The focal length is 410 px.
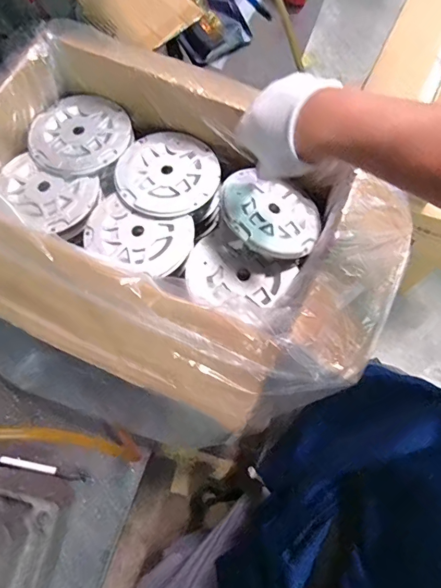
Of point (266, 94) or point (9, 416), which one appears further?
point (9, 416)

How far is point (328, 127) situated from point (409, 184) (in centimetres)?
8.1

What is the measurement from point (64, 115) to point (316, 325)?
0.451 m

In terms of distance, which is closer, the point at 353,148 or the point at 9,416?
the point at 353,148

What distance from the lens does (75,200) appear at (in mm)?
534

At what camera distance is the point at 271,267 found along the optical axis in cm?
52.0

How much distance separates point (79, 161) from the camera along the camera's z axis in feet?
1.792

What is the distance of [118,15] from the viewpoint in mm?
711

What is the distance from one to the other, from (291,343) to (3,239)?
32.1 centimetres

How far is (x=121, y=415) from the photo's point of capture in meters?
1.070

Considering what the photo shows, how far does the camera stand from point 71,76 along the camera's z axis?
0.570 m

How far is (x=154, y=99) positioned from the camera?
550mm

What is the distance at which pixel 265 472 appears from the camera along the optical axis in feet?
1.892

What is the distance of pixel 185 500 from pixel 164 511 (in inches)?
2.70

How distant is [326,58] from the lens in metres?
1.671

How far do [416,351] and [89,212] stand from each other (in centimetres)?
115.9

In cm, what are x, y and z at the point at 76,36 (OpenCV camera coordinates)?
(-19.3, -34.5, 55.3)

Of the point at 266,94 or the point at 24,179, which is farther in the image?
the point at 24,179

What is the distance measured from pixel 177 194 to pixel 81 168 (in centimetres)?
13.3

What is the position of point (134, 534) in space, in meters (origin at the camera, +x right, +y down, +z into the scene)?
(-0.189, 0.529, 0.909)

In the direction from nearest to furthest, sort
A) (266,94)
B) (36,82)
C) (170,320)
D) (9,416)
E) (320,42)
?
(266,94), (170,320), (36,82), (9,416), (320,42)

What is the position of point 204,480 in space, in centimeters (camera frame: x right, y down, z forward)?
(-4.3, 49.3, 109.3)

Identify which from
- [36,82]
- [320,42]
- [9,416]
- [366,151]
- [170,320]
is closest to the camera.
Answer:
[366,151]
